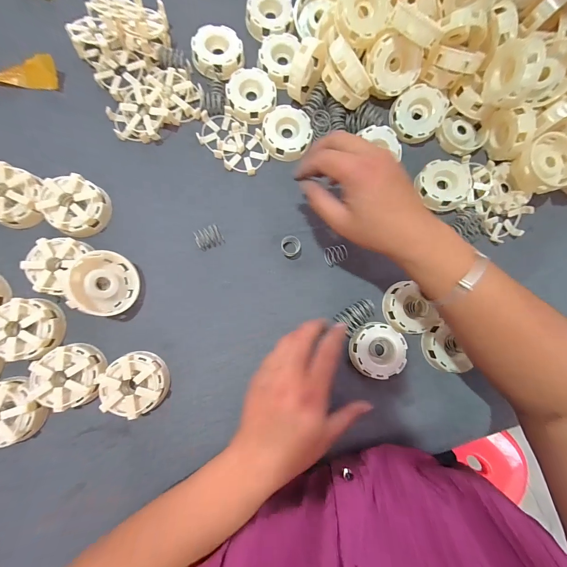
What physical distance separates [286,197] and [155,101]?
199 mm

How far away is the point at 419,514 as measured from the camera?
230mm

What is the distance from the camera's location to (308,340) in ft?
0.926

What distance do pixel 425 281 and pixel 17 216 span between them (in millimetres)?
440

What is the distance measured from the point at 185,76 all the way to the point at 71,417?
0.432 m

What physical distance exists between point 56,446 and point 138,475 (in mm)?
101

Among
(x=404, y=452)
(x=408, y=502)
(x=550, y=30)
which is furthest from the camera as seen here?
(x=550, y=30)

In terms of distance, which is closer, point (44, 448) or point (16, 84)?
point (44, 448)

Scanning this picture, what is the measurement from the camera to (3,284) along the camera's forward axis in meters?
0.318

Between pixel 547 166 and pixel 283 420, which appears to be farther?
pixel 547 166

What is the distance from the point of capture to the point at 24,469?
0.309 meters

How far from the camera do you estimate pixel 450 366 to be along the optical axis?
1.129ft

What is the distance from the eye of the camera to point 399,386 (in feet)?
1.147

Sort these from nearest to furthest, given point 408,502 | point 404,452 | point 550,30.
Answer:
point 408,502 → point 404,452 → point 550,30

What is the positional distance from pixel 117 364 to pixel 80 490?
139mm

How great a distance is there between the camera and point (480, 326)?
0.251m

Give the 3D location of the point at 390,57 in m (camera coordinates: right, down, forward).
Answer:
(0.134, -0.282, 0.352)

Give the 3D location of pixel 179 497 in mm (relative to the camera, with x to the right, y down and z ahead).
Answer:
(-96, 198, 261)

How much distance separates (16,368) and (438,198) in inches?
21.59

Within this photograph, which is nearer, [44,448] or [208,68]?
[44,448]

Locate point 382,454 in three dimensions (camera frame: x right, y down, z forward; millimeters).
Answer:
(105, 181, 300)

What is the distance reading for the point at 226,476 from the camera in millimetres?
253

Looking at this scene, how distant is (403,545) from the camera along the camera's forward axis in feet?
0.700
